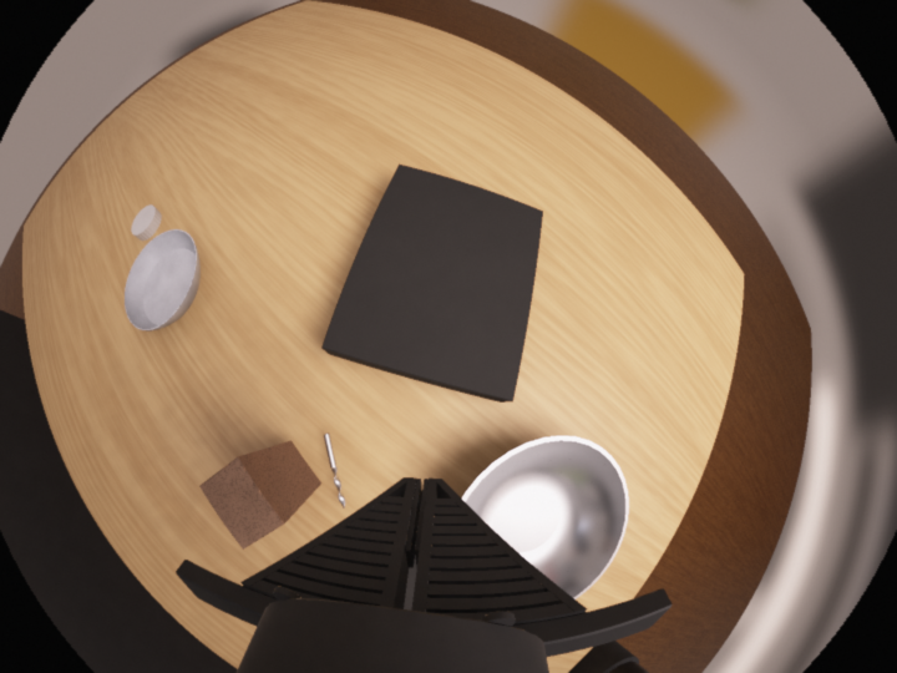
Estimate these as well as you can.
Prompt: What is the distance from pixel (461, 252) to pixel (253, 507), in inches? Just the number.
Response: 8.7

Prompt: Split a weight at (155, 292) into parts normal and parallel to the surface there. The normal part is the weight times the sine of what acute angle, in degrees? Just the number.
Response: 90

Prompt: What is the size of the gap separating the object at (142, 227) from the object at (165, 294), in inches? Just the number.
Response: 1.5

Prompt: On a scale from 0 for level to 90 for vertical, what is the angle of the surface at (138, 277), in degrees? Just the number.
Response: 66

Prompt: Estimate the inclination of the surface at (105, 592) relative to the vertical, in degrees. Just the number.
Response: 0

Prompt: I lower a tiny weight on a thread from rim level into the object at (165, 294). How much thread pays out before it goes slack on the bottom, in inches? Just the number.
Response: 0.8

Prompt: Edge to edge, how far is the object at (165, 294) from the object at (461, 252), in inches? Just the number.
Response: 5.4

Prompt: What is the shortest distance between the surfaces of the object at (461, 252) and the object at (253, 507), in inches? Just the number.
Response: 2.9

